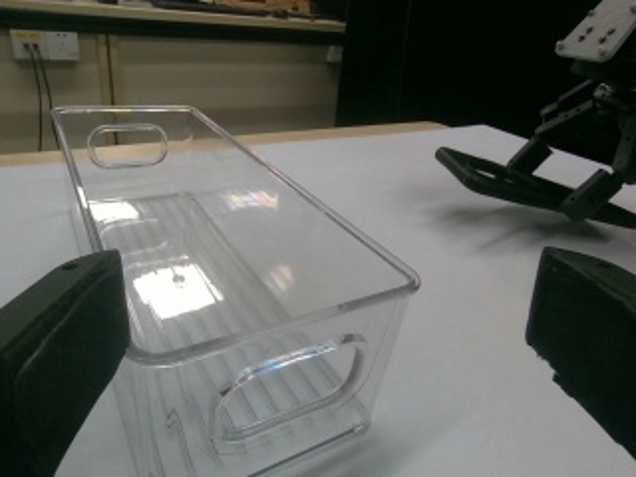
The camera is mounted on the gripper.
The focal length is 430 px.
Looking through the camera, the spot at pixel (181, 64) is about 1.509 metres away.
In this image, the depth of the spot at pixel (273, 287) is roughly 0.257 metres.
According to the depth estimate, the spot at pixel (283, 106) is 1.863 metres from the camera.
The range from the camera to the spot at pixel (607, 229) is 0.417 metres.
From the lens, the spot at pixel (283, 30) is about 1.261 metres away.
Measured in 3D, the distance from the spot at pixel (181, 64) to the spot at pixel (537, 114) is 1.154 metres.
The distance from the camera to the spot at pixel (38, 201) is 0.318 metres.
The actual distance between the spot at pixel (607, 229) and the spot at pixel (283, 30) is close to 1.102 metres.
